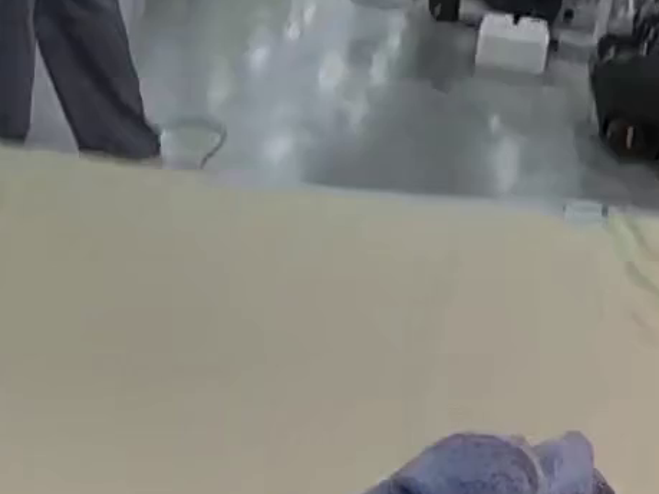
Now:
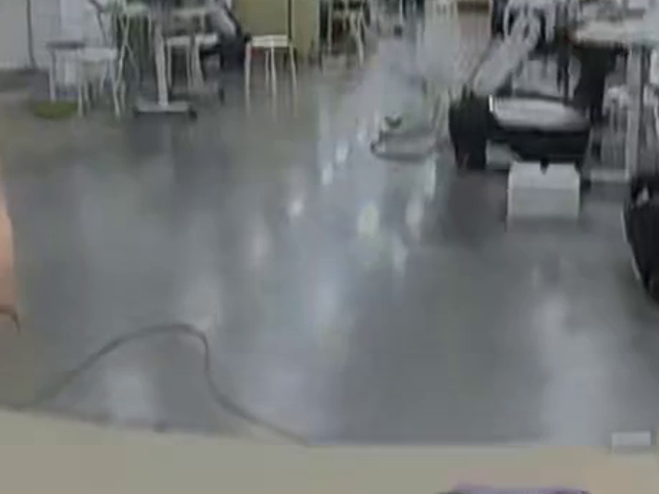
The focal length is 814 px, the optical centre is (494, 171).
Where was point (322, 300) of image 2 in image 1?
[286, 121]
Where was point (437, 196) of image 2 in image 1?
[406, 42]
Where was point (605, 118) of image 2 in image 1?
out of view
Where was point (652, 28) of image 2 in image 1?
out of view
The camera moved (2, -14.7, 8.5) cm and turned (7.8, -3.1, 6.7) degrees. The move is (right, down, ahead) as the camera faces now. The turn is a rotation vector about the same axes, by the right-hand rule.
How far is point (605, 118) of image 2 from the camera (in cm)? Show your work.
Same point in image 1: out of view, so can't triangulate
Estimated depth: about 433.0 cm
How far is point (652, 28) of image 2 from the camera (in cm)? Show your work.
Same point in image 1: out of view, so can't triangulate
Estimated depth: about 367.5 cm
